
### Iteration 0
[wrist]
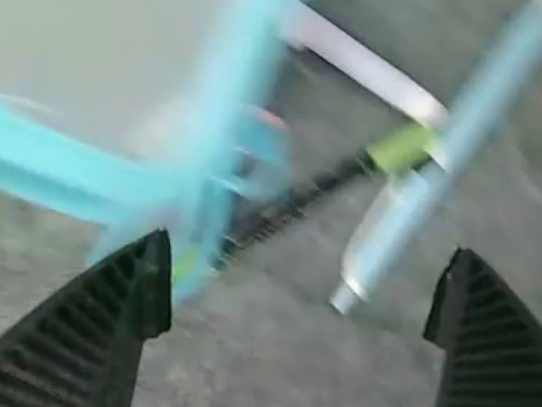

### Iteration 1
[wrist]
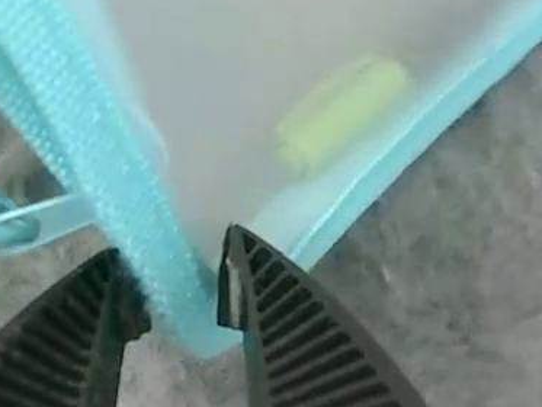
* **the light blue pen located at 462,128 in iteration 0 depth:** 10.4in.
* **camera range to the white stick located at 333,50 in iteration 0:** 9.9in.
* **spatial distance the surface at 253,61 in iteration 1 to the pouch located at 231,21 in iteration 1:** 0.5in.
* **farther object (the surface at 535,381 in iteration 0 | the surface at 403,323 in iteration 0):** The surface at 403,323 in iteration 0.
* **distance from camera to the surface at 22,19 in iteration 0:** 9.4in.
